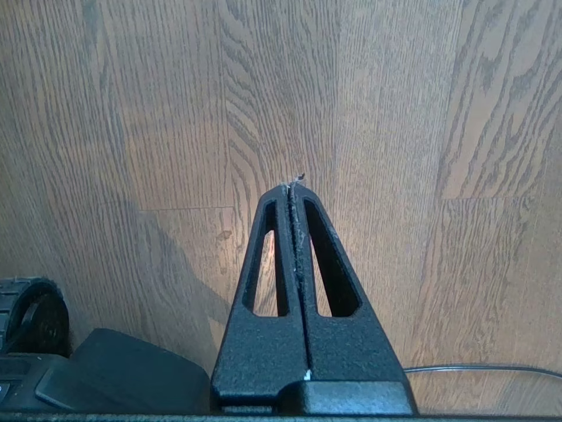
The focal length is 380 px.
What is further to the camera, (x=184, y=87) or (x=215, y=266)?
(x=215, y=266)

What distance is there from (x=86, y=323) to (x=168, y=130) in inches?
12.83

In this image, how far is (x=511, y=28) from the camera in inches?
15.61

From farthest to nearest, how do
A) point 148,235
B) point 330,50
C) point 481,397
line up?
point 481,397 > point 148,235 > point 330,50

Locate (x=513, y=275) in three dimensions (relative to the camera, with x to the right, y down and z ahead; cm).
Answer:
(31.5, 8.8, 52.5)

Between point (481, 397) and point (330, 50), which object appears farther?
point (481, 397)

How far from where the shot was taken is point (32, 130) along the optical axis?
426 mm

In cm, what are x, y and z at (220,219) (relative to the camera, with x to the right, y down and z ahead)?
(-7.8, 1.1, 47.7)

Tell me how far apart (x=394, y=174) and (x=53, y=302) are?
18.65 inches

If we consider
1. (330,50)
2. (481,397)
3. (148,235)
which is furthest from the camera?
(481,397)

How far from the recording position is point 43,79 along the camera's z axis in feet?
1.322

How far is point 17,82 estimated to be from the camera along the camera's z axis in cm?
40.3

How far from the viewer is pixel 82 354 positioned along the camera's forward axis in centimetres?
47.5

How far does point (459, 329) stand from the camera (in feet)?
1.831

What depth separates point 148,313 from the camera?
535mm

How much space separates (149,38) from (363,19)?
8.87 inches

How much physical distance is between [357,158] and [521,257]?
0.270 metres

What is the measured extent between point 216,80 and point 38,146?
233 mm

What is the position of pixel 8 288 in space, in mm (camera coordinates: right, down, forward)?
(-332, 95, 432)

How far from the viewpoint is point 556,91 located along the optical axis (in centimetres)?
42.6

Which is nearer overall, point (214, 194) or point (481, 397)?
point (214, 194)

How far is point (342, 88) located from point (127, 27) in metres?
0.239

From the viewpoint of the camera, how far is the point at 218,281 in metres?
0.516
